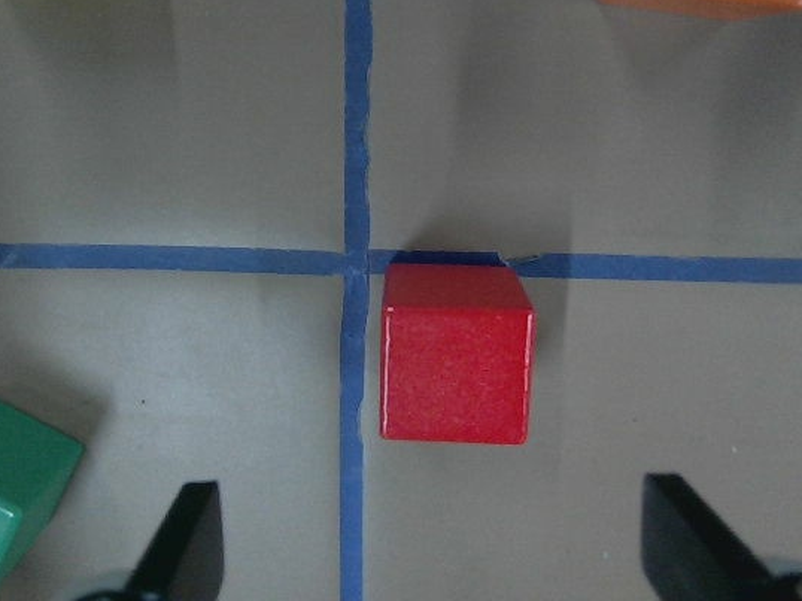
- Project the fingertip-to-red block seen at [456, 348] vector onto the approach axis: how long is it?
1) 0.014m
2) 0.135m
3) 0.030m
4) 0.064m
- 4) 0.064m
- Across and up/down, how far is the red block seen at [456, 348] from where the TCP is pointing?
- 0.014m right, 0.017m up
